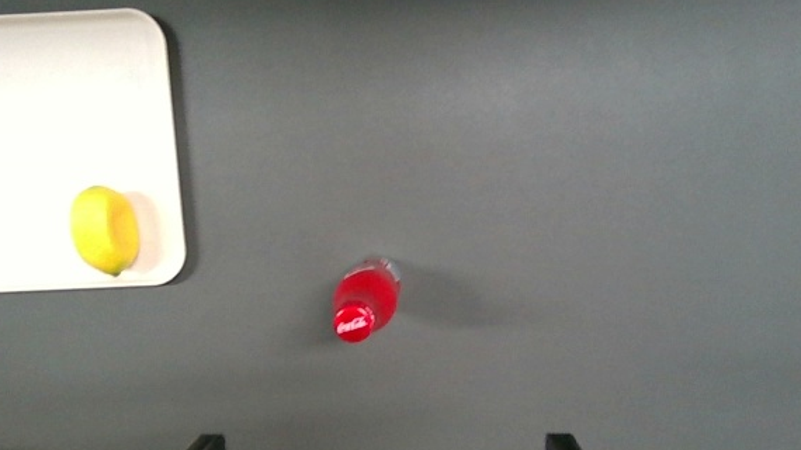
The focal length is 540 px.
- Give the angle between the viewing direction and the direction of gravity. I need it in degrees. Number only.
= 4
